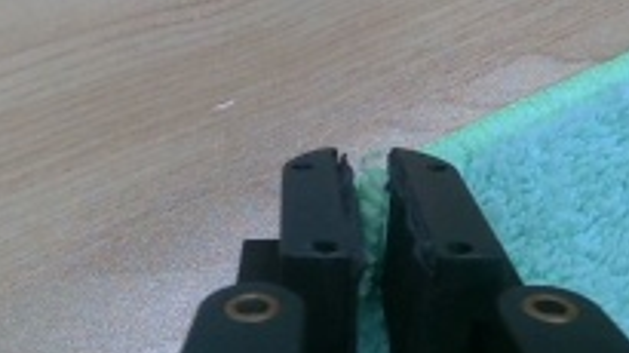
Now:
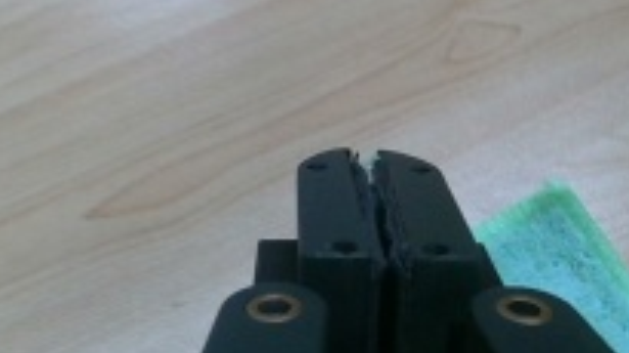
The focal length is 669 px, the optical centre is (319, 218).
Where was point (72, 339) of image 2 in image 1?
[70, 146]
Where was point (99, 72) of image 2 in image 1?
out of view
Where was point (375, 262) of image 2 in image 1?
on the gripper
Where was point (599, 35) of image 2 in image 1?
out of view
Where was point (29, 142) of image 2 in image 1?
out of view
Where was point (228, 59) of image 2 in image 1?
out of view
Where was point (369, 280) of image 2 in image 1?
on the gripper
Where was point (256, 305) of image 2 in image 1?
on the gripper
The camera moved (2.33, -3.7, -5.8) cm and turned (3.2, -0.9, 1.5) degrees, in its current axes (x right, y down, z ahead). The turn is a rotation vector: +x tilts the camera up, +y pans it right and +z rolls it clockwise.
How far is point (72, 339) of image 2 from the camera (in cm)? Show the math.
In image 1: (70, 146)
Lens distortion: small
With the camera's turn undone = (70, 146) rotated by (-3.2, 0.9, -1.5) degrees = (82, 190)
Shift in y = 190 - 339 = -149 px
Pixels from centre = 190 - 218 = -28 px
Depth = (focal length × move down - pixels from centre × move ahead) / shift = (669 × (-3.7) - (-28) × (-5.8)) / (-149) = (-2475.3 - 162.4) / (-149) = -2637.7 / (-149) = 17.7 cm
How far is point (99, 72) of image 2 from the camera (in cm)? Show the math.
In image 1: out of view, so can't triangulate
Estimated depth ≈ 21.6 cm
